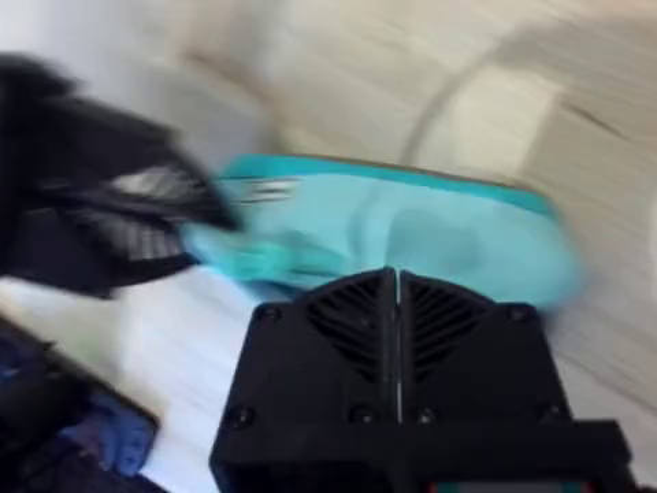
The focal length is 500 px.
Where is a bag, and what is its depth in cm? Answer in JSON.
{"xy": [411, 234], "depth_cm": 26.2}
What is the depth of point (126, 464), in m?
0.445
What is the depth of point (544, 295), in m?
0.243
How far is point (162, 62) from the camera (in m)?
0.341
